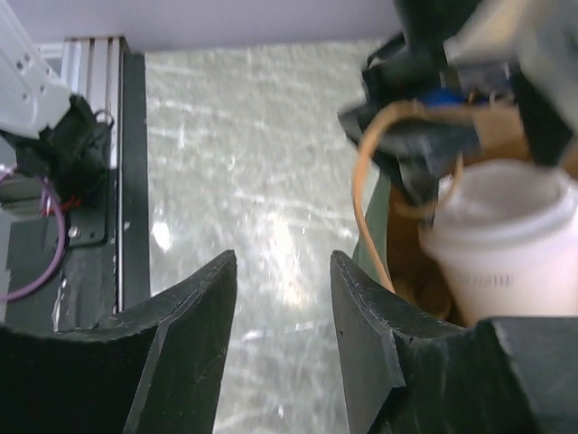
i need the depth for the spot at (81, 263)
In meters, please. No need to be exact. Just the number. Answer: 0.44
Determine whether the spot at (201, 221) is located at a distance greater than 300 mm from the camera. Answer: yes
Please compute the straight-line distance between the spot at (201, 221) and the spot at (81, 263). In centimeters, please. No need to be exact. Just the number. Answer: 15
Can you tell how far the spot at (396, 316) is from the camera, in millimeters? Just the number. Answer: 81
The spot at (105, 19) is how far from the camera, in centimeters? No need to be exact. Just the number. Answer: 59
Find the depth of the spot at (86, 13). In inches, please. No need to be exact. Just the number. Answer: 23
